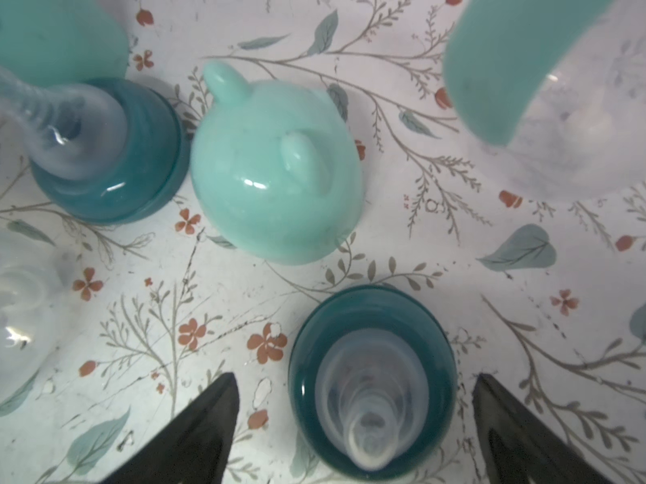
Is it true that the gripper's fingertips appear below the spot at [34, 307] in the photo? Yes.
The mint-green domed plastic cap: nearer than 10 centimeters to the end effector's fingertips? yes
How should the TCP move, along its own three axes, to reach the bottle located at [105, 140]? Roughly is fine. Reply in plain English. To get to the bottle located at [105, 140]: 11 centimeters to the left, 7 centimeters up and 6 centimeters forward.
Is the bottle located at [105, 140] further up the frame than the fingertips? Yes.
